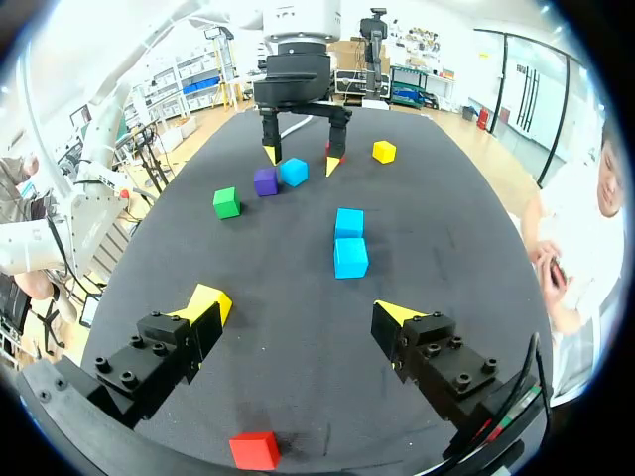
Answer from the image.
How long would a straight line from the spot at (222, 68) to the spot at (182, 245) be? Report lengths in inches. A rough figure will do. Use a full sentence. The actual distance between the spot at (222, 68) and the spot at (182, 245) is close to 173 inches.
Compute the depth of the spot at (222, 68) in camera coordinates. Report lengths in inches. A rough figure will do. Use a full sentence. The distance between the lens and the spot at (222, 68) is 117 inches.
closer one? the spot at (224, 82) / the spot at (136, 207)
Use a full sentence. Between the spot at (224, 82) and the spot at (136, 207), the one closer to the camera is the spot at (136, 207).
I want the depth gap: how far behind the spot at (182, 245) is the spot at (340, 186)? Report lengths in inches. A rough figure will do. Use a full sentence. Seen from the camera, the spot at (340, 186) lies further off than the spot at (182, 245) by about 2 inches.
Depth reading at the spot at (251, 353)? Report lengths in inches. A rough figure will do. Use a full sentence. The range from the camera to the spot at (251, 353) is 7 inches.
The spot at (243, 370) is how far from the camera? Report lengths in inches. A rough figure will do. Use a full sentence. The spot at (243, 370) sits 6 inches from the camera.
